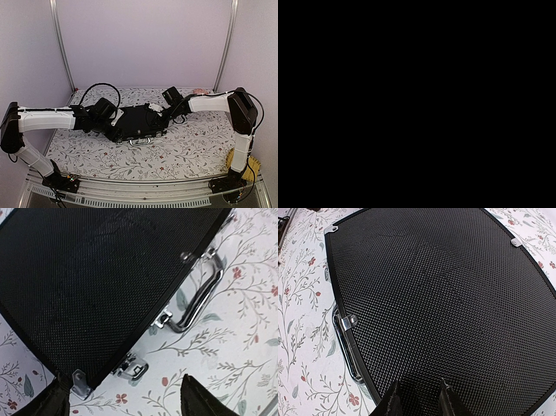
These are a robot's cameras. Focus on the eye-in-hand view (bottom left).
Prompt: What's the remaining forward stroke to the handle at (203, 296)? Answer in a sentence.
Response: The handle at (203, 296) lies ahead of the gripper tips, along the gripper axis, by 10.9 cm.

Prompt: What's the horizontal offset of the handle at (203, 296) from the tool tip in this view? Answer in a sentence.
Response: The lateral offset of the handle at (203, 296) from the gripper fingertips is 9.0 cm to the right.

